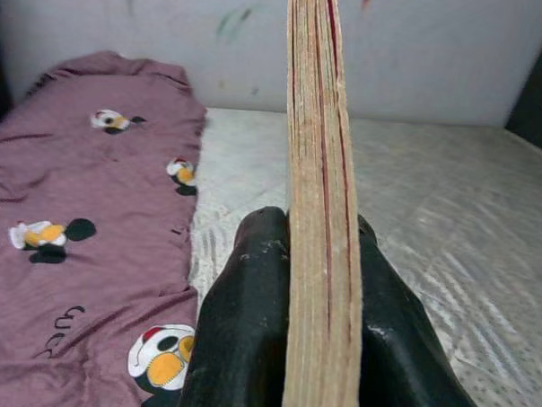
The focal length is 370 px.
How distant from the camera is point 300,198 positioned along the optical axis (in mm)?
72

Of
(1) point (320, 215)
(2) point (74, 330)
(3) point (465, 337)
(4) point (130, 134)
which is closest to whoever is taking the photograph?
(1) point (320, 215)

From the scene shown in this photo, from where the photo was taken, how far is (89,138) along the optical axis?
2.994 ft

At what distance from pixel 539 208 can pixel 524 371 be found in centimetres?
58.8

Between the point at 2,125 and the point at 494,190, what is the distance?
130.7 centimetres

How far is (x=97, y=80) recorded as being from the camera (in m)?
1.081

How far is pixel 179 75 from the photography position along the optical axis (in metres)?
1.173

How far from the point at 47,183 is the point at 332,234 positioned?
0.826 m

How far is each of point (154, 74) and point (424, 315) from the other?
122.9 centimetres

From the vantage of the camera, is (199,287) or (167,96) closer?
(199,287)

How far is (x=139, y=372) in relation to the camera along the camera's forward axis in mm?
442

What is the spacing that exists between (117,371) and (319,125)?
0.466 m

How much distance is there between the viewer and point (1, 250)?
0.591m

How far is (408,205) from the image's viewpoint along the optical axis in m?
0.886

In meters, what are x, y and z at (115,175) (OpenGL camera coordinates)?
(-0.335, 0.060, -0.792)

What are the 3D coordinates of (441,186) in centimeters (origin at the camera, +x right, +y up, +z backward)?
(46.9, 4.7, -99.3)

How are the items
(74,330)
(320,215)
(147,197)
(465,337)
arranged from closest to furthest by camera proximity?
1. (320,215)
2. (74,330)
3. (465,337)
4. (147,197)

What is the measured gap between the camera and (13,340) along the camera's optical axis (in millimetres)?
460

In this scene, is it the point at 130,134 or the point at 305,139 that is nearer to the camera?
the point at 305,139

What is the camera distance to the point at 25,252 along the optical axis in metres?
0.591

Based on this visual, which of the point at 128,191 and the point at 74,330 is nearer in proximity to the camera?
the point at 74,330

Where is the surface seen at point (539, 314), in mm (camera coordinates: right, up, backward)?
(467, -193, -626)

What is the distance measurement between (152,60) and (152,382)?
1.029 m
